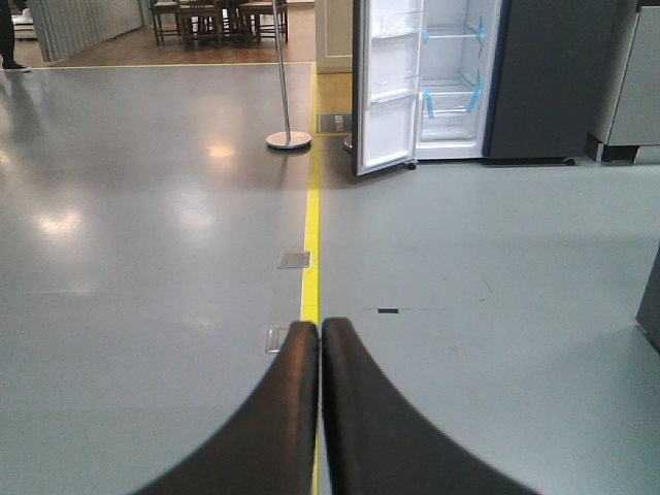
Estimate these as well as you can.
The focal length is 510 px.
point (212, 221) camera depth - 7.1 feet.
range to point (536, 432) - 3.8 feet.
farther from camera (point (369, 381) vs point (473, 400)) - Point (473, 400).
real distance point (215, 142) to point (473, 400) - 7.5 feet.
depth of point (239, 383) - 4.4 feet.
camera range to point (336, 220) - 6.9 feet.
